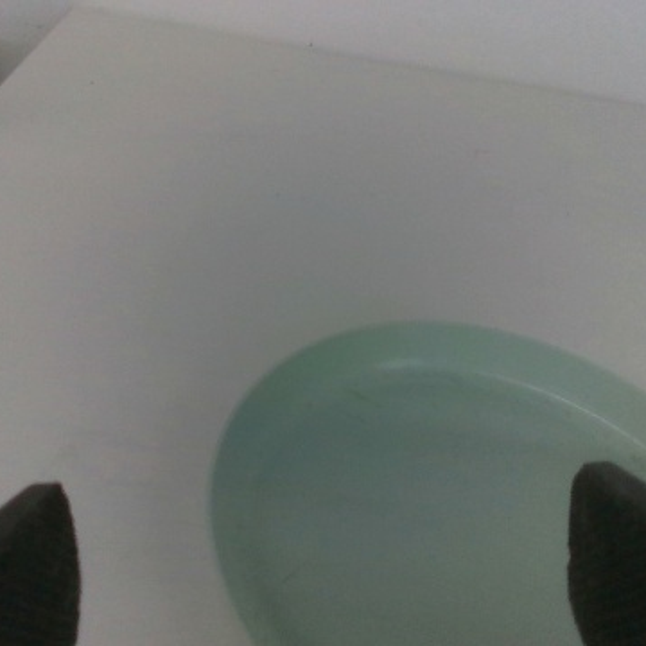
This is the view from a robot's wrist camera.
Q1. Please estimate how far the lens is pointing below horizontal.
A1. 38 degrees

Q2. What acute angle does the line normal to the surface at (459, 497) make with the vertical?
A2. 1 degree

